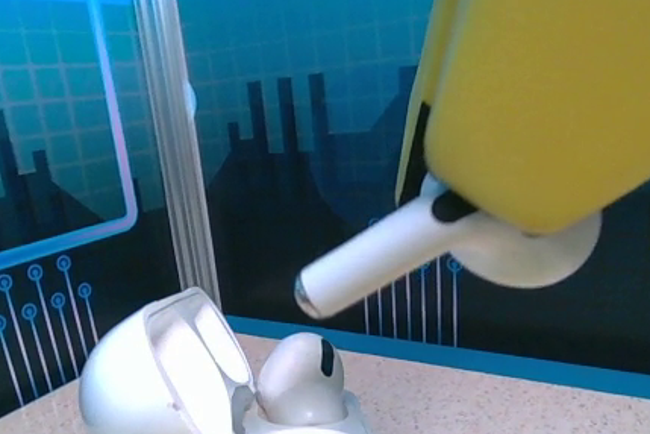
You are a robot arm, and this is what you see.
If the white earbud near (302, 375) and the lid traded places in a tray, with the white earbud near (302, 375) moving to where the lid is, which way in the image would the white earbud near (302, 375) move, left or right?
left

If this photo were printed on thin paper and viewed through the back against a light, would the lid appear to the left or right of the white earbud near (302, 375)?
right

